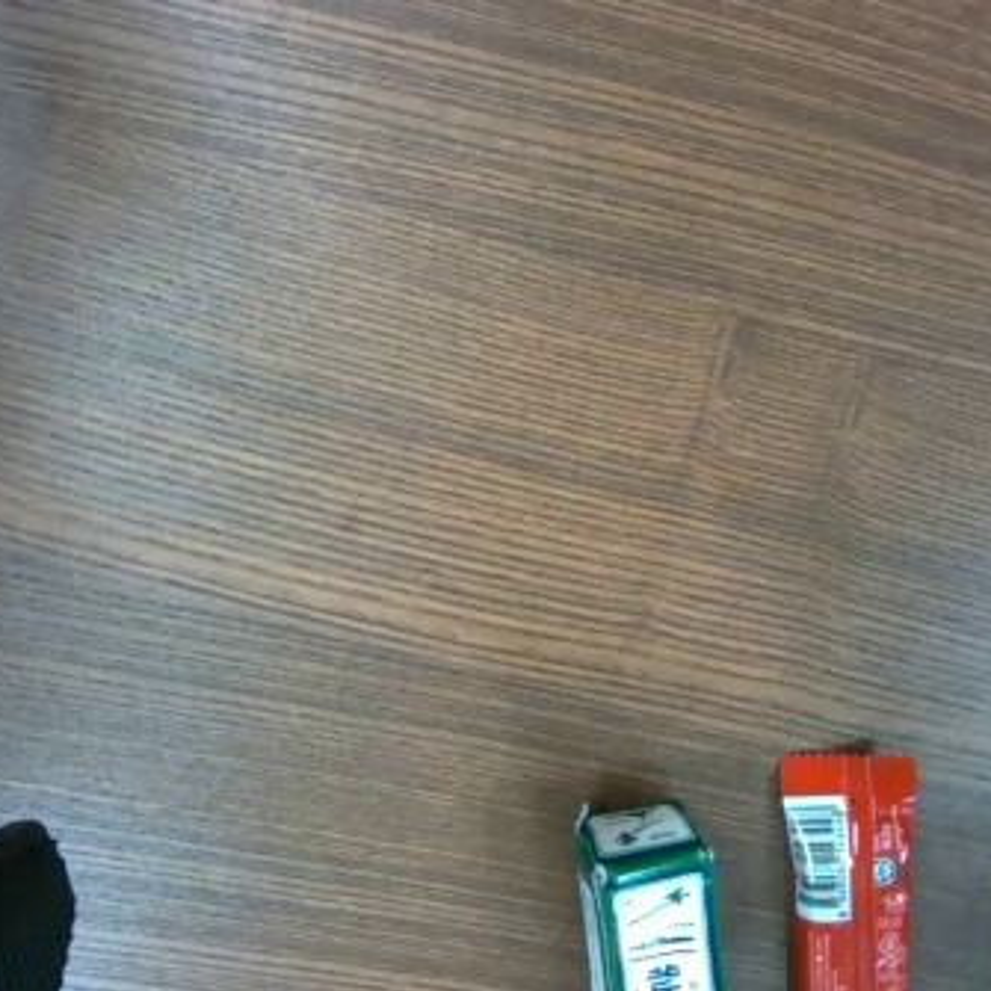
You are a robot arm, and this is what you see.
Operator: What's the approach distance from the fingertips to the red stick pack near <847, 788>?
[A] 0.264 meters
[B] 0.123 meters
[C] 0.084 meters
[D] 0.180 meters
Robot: B
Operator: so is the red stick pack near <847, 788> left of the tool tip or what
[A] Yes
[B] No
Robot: B
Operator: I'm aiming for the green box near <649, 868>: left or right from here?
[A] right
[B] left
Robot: A
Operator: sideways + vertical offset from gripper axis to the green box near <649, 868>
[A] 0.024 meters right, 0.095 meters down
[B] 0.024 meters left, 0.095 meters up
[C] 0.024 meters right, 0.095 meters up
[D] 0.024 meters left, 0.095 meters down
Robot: A
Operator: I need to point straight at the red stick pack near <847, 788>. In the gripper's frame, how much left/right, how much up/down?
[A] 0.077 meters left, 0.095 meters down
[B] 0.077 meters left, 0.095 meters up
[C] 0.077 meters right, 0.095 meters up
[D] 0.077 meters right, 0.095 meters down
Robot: D
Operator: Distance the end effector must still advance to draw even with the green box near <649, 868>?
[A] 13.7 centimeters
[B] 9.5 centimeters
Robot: B
